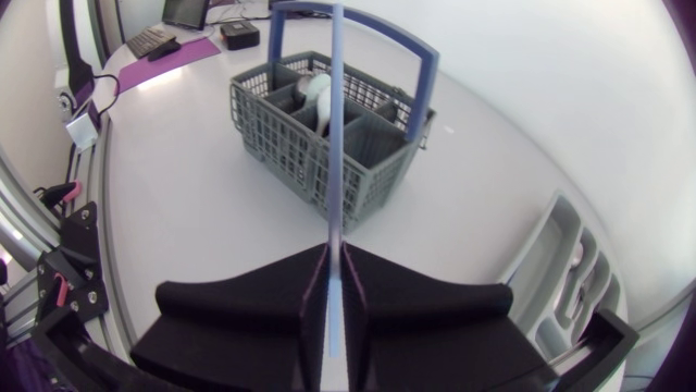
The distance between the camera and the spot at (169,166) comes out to 12.6 inches.
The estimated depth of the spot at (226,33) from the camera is 23.0 inches.
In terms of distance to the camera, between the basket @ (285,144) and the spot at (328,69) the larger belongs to the spot at (328,69).
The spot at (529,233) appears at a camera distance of 12.8 inches.
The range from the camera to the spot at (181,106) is 16.4 inches.
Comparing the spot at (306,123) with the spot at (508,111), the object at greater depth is the spot at (508,111).
